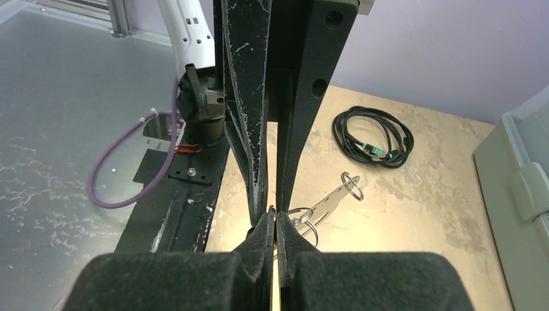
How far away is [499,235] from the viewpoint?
0.500 meters

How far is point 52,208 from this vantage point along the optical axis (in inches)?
14.83

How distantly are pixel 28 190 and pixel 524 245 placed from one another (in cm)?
74.7

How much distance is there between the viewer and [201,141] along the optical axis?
47.9cm

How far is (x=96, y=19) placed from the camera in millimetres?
651

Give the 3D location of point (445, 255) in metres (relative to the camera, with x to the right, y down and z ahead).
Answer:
(0.281, 0.163, 0.473)

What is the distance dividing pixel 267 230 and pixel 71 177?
0.428 m

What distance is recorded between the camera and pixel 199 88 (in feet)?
1.265

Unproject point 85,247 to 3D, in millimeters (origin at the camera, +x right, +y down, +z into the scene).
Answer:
(-250, 113, 358)

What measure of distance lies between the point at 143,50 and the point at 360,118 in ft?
1.681

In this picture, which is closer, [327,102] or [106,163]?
[106,163]

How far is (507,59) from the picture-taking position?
65.5 cm

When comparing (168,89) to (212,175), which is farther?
(168,89)

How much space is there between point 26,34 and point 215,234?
1.920 feet

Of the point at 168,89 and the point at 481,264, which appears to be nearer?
the point at 481,264

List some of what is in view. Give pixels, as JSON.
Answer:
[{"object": "rings", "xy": [303, 219]}]

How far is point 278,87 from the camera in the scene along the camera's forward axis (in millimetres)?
151

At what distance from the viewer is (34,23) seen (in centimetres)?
60.3
